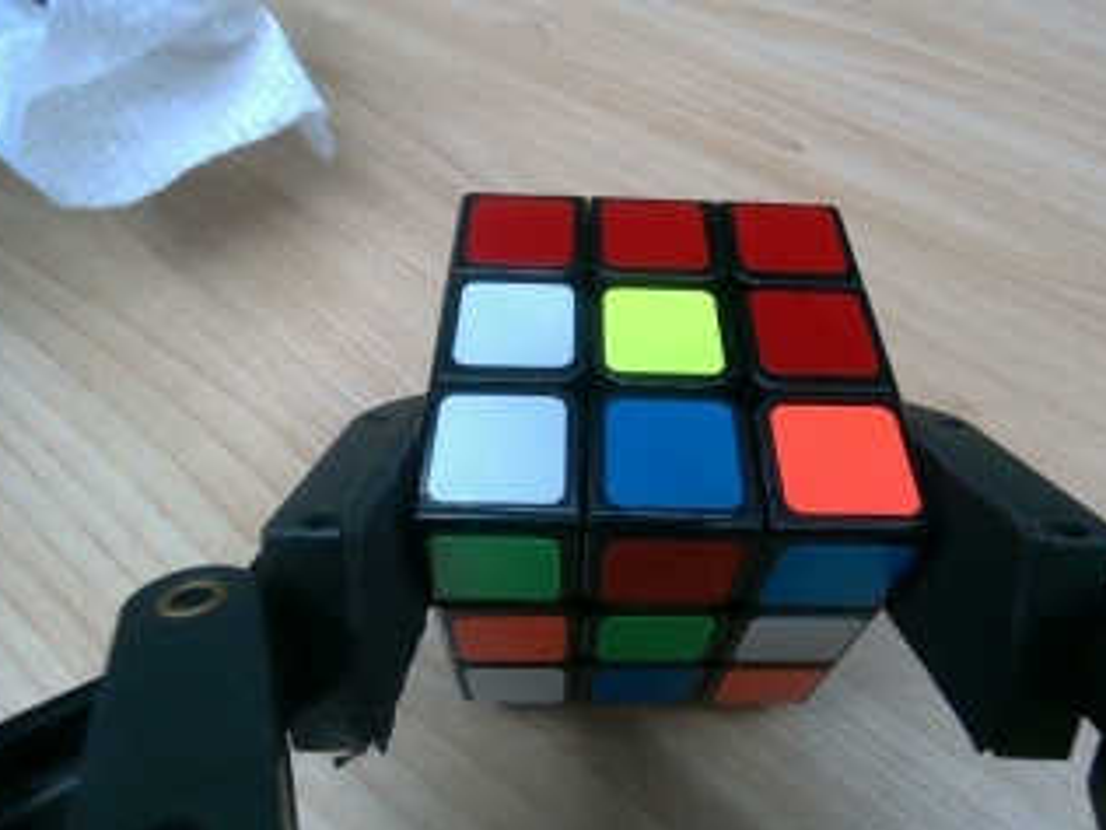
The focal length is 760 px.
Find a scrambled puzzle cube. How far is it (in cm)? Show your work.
Position in the image: (673, 502)
Endpoints: (425, 450), (904, 450)
Apparent size = 904 - 425 = 479 px
Physical size: about 4.9 cm
Depth = focal length * physical size / apparent size = 760 * 4.9 / 479 = 7.8 cm
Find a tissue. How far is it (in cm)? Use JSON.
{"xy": [120, 89], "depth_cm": 16.5}
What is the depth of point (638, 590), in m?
0.08
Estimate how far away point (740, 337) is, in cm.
8.5
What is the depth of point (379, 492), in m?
0.07
